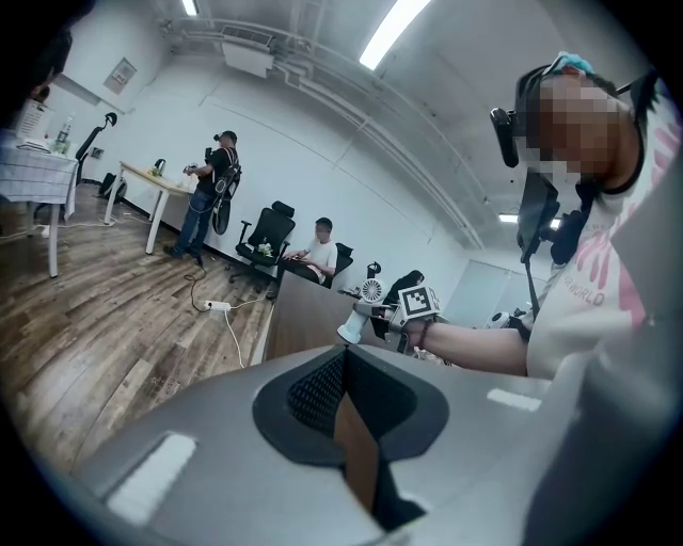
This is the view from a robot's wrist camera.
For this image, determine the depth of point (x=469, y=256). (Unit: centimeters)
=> 351.9
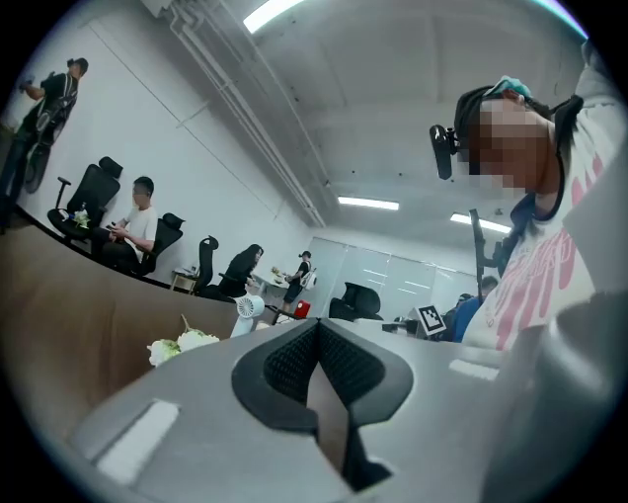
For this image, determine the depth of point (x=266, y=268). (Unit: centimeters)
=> 326.4
